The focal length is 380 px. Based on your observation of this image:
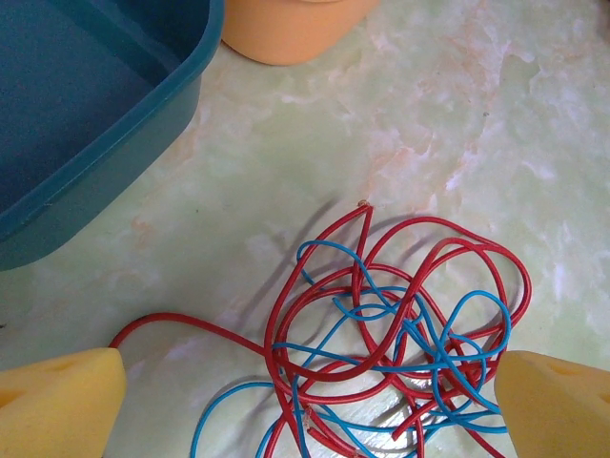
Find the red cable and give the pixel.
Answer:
(360, 239)

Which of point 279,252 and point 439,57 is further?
point 439,57

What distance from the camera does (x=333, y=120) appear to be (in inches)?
8.55

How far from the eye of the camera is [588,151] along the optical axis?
0.871 ft

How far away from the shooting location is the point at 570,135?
0.27 metres

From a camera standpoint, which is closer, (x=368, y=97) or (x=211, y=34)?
(x=211, y=34)

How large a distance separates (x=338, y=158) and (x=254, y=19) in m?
0.08

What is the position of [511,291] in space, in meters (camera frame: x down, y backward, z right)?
(0.037, -0.217, 0.121)

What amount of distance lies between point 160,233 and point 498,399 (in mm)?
149

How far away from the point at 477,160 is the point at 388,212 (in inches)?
3.02

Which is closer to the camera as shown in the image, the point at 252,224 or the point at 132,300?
the point at 132,300

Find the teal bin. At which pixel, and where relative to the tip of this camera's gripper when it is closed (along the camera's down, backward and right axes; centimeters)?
[95, 95], offset (-9.4, -8.5, -10.3)

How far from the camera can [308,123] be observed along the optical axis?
21.2 cm

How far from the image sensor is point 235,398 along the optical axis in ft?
0.54

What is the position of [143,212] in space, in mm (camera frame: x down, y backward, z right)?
(-8, -176, -76)

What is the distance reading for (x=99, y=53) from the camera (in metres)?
0.19

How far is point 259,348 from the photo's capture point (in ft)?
0.55

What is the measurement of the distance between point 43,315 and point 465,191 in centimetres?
22.8

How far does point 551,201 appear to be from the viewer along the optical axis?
244 mm
